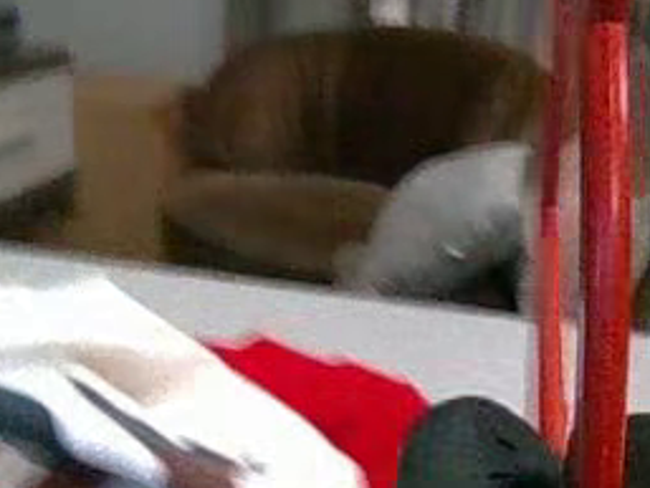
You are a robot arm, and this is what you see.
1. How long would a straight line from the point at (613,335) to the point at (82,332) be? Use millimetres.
256 mm
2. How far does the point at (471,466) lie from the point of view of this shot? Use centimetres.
8 cm
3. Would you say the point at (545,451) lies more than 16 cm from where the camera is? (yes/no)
no
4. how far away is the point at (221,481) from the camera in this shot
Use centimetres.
26 cm
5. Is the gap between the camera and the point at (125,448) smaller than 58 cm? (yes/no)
yes
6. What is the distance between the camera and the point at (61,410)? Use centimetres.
27 cm
